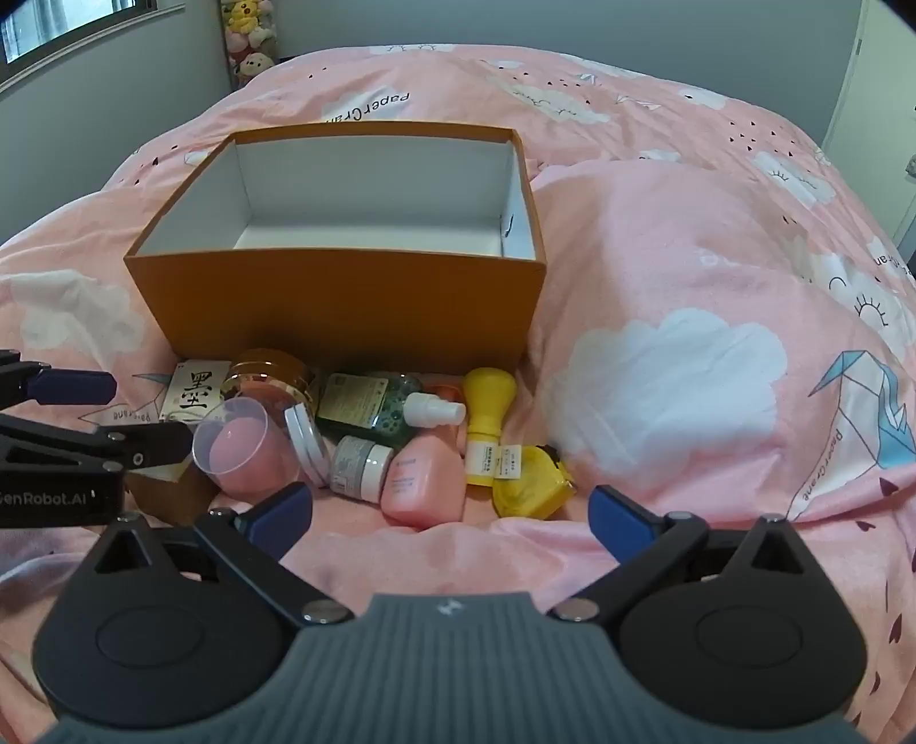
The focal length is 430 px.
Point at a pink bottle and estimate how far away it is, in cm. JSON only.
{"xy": [423, 487], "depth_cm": 25.5}
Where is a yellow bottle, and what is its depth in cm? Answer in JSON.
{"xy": [486, 411], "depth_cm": 29.5}
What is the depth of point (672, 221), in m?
0.28
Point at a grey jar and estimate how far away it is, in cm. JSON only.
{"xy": [360, 467], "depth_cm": 26.6}
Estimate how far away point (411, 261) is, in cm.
24.4
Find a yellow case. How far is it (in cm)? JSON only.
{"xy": [525, 487], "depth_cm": 27.1}
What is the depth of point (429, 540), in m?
0.23
